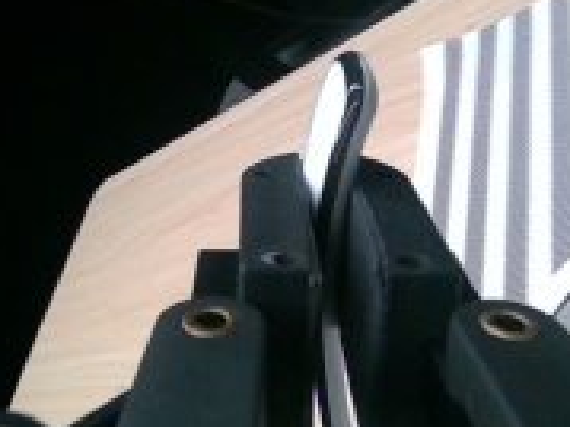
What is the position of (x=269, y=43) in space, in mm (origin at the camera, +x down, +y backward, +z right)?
(-425, -1700, -41)

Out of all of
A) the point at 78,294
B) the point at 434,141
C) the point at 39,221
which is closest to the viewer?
the point at 434,141

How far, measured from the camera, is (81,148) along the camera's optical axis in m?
1.48

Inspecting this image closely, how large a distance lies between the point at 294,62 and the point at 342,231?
1.68m

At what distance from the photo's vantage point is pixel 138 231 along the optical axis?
656 mm

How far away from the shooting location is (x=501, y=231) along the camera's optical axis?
33.0 centimetres

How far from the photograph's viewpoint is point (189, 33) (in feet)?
5.39

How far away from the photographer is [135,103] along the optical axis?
158.6cm

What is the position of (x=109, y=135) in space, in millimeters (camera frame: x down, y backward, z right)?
(-176, -1532, -395)

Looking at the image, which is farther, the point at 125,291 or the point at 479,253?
the point at 125,291

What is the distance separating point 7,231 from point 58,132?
0.24 meters

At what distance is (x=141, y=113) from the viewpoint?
159.6 cm

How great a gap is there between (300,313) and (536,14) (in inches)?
13.75

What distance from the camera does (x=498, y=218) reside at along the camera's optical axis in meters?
0.34

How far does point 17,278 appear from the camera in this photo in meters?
1.35

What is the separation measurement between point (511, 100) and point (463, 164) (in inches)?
1.63

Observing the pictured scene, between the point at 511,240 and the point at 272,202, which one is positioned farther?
the point at 511,240

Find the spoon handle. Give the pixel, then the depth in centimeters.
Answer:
[339,138], 9.8 centimeters
